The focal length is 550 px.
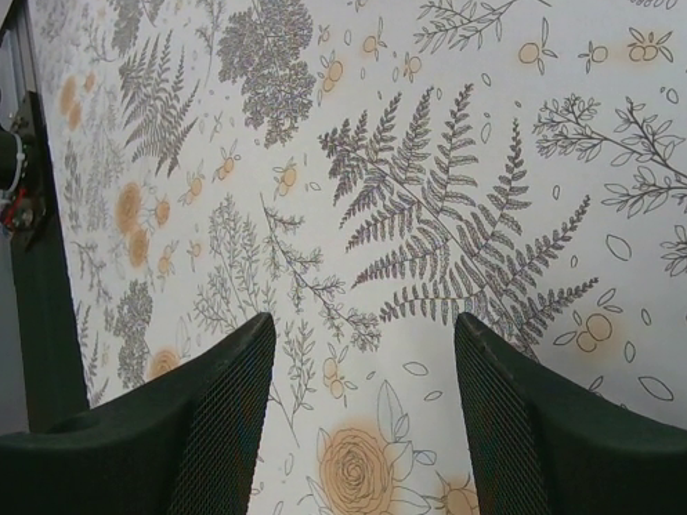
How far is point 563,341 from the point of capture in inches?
7.13

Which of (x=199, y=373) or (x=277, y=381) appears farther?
(x=277, y=381)

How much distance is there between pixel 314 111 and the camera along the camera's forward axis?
287mm

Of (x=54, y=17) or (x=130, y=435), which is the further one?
(x=54, y=17)

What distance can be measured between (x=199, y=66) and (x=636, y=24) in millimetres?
287

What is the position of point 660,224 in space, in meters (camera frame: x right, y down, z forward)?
(0.099, -0.010, 0.165)

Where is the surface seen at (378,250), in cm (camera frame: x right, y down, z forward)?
(1.6, -0.3, 24.4)

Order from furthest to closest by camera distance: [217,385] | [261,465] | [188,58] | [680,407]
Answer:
[188,58] > [261,465] > [680,407] > [217,385]

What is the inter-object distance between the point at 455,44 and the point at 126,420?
0.669 ft

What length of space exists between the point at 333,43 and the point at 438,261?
13.7 cm

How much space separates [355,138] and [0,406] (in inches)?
20.83

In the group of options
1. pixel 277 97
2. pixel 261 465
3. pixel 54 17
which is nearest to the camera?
pixel 261 465

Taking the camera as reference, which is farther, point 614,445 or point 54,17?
point 54,17

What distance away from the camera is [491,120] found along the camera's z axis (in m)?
0.211

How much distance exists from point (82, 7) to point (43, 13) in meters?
0.137

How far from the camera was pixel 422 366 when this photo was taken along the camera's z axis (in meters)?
0.220

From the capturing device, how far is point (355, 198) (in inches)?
10.15

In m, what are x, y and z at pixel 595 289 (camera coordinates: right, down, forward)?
(0.083, 0.011, 0.176)

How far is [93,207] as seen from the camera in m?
0.477

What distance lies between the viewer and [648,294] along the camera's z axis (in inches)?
6.47

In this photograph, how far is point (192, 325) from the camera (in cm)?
34.2

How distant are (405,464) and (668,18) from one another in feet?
0.616

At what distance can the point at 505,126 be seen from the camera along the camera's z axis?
20.7 cm
